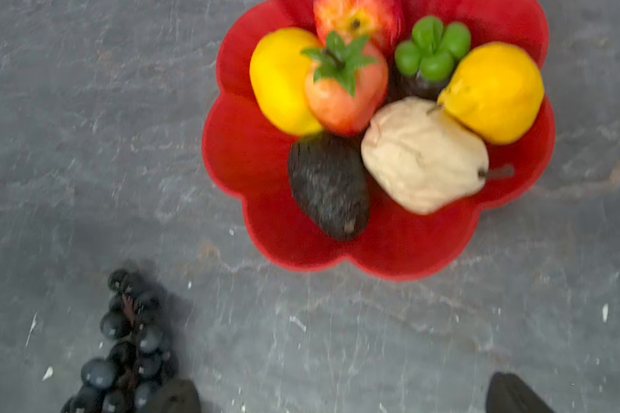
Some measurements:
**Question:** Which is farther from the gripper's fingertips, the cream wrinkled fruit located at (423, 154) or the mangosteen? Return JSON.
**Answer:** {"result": "mangosteen"}

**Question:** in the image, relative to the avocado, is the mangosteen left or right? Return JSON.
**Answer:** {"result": "right"}

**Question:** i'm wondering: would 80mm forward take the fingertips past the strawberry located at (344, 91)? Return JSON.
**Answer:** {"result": false}

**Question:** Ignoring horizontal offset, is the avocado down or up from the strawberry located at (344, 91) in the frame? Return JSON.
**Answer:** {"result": "down"}

